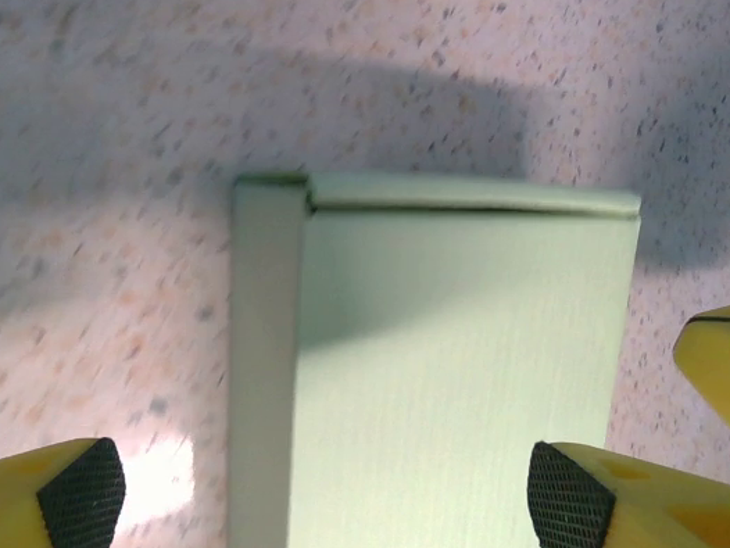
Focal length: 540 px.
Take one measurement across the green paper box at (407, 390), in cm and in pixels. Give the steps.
True span ≈ 10.8 cm
Edge pixels: (231, 387), (610, 395)
Span in the image = √((610 − 231)² + (395 − 387)²) = 379 px
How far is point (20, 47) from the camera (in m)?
0.11
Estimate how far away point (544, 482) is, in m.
0.09
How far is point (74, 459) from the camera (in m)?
0.08
